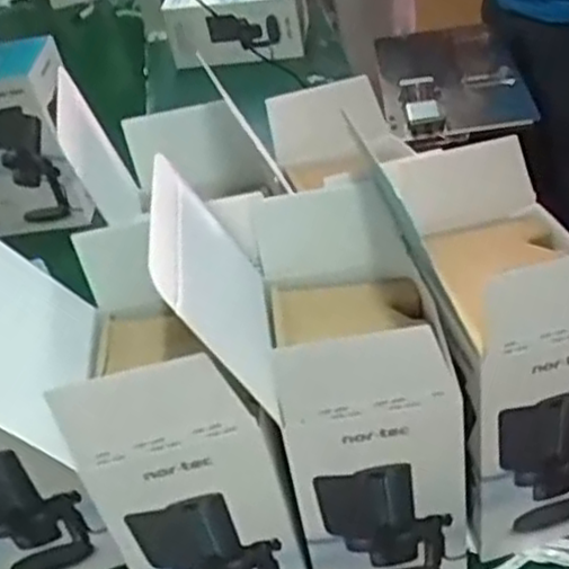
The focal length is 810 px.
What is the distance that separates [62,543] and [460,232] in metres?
0.411

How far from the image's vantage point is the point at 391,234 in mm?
603

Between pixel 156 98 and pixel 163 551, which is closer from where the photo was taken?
pixel 163 551

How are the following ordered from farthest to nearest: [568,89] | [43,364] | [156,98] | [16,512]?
[156,98]
[568,89]
[16,512]
[43,364]

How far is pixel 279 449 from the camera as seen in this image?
1.725 ft

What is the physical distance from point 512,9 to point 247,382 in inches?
41.53

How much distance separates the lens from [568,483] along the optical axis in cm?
62.9

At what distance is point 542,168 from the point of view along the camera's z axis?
1405mm

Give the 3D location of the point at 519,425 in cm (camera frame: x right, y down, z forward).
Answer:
(16.6, 9.9, 57.3)

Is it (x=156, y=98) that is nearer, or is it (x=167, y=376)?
(x=167, y=376)

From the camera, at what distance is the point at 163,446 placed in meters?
0.512

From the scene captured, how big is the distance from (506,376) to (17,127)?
2.378ft

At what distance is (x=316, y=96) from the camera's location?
0.689m

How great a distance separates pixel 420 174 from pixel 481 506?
0.258m

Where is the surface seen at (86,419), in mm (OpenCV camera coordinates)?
(-113, 77, 484)

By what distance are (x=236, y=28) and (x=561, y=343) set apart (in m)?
0.996

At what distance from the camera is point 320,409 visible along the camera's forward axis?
1.641 feet

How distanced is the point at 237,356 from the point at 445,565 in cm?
27.6

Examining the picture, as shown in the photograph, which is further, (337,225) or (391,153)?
(391,153)

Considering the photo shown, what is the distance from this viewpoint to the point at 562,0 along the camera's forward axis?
47.62 inches

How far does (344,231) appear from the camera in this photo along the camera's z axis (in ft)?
1.977

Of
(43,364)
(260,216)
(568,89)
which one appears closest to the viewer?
(43,364)

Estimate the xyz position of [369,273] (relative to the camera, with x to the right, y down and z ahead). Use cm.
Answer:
(6.5, -0.9, 62.4)
